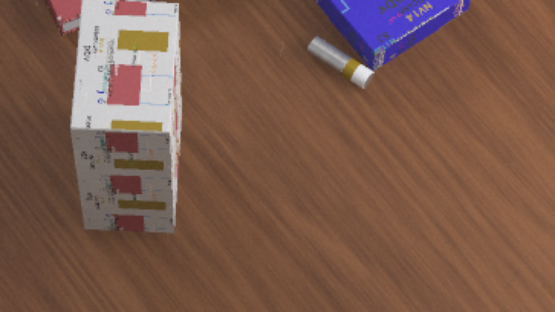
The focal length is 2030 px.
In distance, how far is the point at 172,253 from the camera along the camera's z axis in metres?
1.405

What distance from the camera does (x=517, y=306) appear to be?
1396mm

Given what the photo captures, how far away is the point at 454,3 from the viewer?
4.810 ft

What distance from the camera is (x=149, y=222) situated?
1.396 m
